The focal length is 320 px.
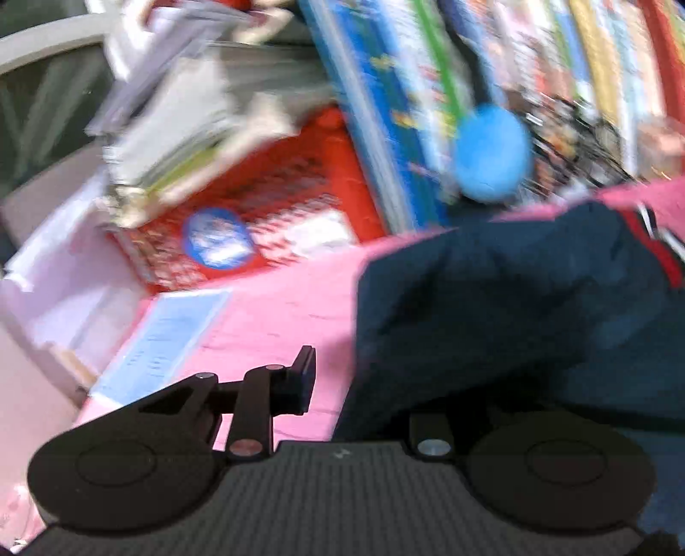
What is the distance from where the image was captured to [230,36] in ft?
0.645

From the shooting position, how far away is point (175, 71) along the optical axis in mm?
206

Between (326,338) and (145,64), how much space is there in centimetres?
28.0

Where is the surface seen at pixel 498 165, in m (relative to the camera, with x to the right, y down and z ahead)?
(0.120, -0.085, 0.215)

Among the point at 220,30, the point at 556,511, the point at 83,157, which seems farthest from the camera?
the point at 83,157

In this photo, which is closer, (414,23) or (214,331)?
(414,23)

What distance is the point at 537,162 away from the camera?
0.816ft

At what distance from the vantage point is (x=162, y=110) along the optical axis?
0.227 m

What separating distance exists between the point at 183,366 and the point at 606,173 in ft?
1.556

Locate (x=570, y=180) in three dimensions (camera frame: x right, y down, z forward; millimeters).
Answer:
(225, -95, 248)

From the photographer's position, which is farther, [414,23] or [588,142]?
[588,142]

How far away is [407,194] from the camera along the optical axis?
0.268 metres

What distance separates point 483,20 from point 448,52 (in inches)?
2.08

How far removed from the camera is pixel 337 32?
0.199 metres

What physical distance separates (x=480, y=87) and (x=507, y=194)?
98 millimetres

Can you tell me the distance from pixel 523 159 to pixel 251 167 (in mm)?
231

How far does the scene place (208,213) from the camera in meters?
0.309

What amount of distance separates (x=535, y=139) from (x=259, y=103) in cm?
24.2

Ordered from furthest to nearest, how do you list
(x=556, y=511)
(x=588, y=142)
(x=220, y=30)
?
(x=588, y=142), (x=220, y=30), (x=556, y=511)

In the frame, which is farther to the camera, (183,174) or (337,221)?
(337,221)

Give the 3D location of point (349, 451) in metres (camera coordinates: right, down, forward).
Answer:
(0.002, 0.037, 0.061)

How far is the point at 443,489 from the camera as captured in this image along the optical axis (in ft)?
0.154

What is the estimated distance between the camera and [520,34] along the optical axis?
19.1cm
